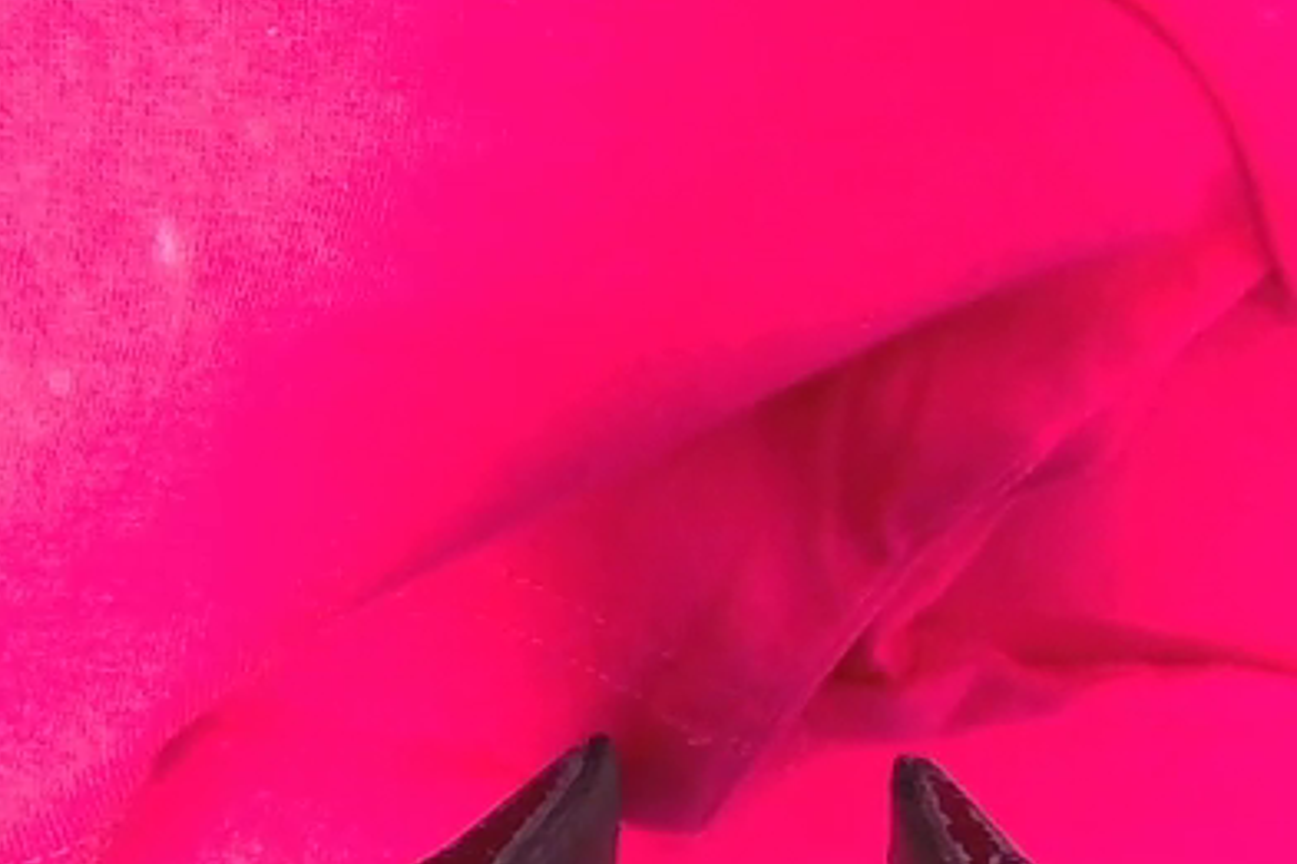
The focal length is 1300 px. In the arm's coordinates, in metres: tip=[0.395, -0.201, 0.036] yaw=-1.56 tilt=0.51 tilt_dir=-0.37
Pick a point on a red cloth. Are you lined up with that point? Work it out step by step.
Red cloth: pixel (693, 336)
Where the gripper would land: (734, 728)
Error right in the image ≈ -0.005 m
Error up in the image ≈ 0.051 m
Image right, in the arm's axes = (cos(yaw), sin(yaw)) = (cos(-1.56), sin(-1.56)) = (0.011, -1.000)
Image up, in the arm's axes = (-sin(yaw), cos(yaw)) = (1.000, 0.011)
Move = error right × image right + error up × image up = -0.005 × (0.011, -1.000) + 0.051 × (1.000, 0.011) = (0.051, 0.006) m
Target = tip + move = (0.395, -0.201) + (0.051, 0.006) = (0.446, -0.195) m
Distance to move = √(0.051² + 0.006²) = 0.051 m
Lined up (within 0.02 m)? 0.051 ≥ 0.02, so no
